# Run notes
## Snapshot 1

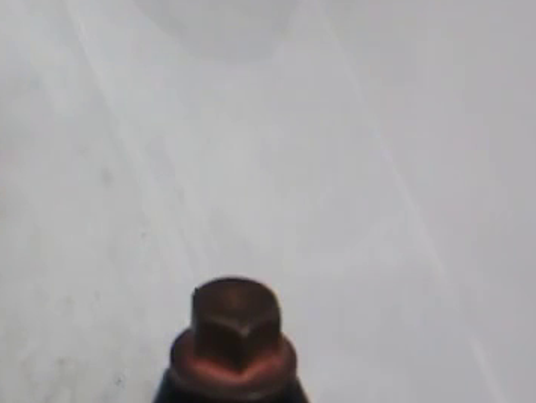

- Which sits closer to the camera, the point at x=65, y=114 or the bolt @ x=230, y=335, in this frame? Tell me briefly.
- That would be the bolt @ x=230, y=335.
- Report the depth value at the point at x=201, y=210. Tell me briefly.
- It's about 0.478 m away.
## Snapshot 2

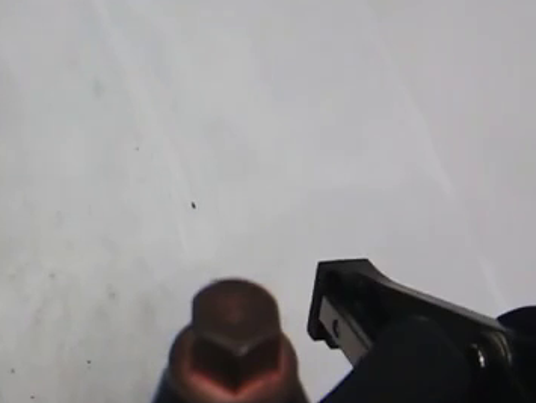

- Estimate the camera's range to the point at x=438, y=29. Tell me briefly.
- That's 0.601 m.
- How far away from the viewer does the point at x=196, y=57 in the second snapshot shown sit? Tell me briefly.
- Depth: 0.485 m.
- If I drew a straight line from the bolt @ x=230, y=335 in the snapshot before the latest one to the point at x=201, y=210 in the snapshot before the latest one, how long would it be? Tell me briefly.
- About 0.386 m, straight-line.
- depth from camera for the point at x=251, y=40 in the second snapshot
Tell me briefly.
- It's roughly 0.530 m from the lens.
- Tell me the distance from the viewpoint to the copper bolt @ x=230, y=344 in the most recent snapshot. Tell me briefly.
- It's 0.098 m away.
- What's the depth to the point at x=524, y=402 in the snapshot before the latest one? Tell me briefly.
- 0.585 m or so.
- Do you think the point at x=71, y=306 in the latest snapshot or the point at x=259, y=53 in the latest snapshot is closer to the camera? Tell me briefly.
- Pretty sure it's the point at x=71, y=306 in the latest snapshot.
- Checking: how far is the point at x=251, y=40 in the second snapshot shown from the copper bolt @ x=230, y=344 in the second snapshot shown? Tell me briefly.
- Straight line: 0.452 m.
